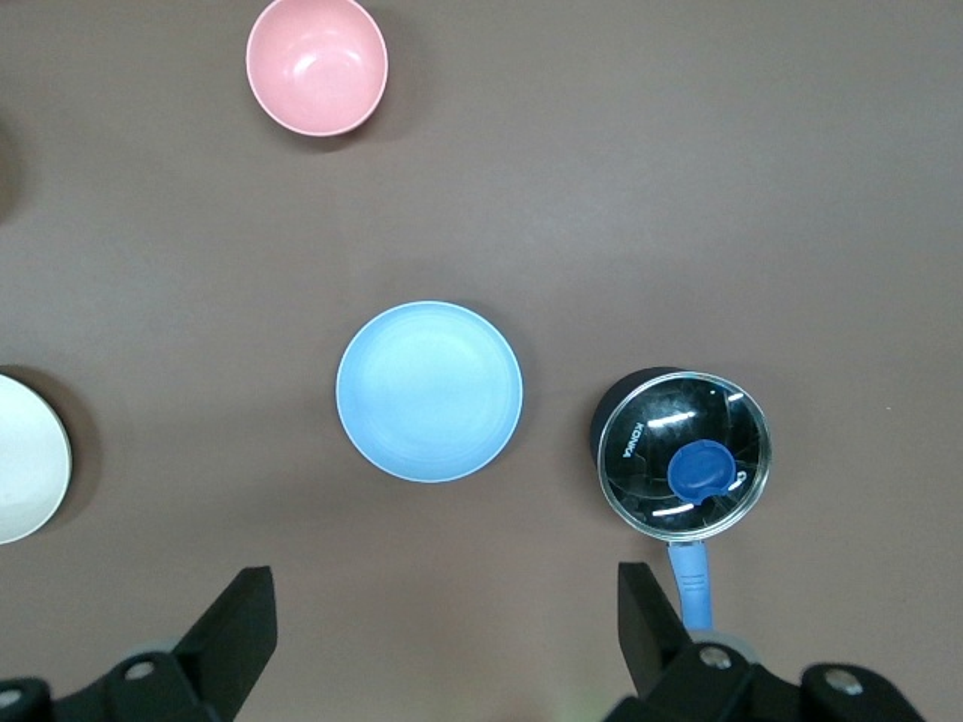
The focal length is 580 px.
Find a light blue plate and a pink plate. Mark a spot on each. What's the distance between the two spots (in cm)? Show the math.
Light blue plate: pixel (429, 376), depth ≈ 64.5 cm
Pink plate: pixel (316, 51), depth ≈ 60.1 cm
Gap in the image plane ≈ 35.7 cm
Depth gap = 64.5 − 60.1 = 4.4 cm
Straight-line distance = √(gap in the image plane² + depth gap²) = √(35.7² + 4.4²) = 36.0 cm
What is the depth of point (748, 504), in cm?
60.3
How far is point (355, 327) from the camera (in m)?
0.64
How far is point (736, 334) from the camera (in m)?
0.64
